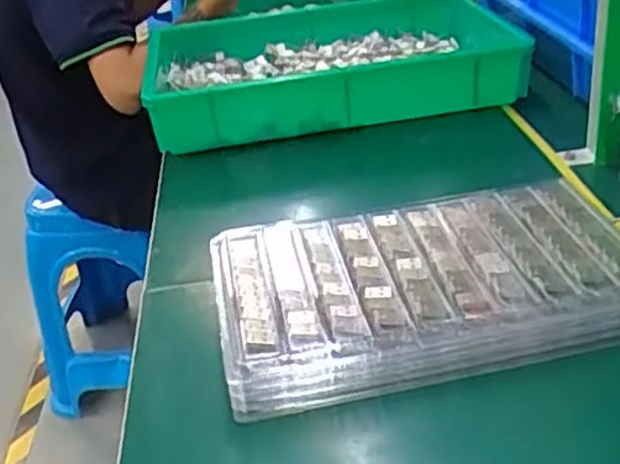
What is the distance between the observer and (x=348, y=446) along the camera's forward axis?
0.440 m

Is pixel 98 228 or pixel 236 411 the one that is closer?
pixel 236 411

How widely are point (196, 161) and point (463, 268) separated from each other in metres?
0.406

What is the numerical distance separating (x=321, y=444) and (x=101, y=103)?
0.806 m

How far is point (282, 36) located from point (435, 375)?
0.667 metres

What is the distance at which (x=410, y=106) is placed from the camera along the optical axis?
3.448 ft

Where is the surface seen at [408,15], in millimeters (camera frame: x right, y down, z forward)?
(145, -321, 1090)

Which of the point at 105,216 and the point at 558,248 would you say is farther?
the point at 105,216

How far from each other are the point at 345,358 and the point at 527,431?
0.116 meters

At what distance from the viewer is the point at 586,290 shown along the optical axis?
48.5 cm

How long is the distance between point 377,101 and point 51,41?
501 mm

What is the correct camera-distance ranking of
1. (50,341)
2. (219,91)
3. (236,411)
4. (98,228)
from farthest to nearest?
(50,341) > (98,228) > (219,91) > (236,411)

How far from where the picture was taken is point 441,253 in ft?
1.751

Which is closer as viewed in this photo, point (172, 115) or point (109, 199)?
point (172, 115)

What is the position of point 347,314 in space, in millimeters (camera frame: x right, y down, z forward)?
(25, 55, 496)

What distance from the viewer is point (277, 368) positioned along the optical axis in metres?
0.466

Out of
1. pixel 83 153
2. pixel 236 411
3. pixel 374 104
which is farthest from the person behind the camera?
pixel 83 153

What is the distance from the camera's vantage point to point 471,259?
1.726ft

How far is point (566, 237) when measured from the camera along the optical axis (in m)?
0.537

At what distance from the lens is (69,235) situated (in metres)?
1.397

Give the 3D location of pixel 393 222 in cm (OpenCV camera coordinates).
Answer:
(6.6, -0.7, 58.5)

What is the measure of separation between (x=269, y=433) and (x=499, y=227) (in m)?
0.233

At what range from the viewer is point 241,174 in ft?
2.705
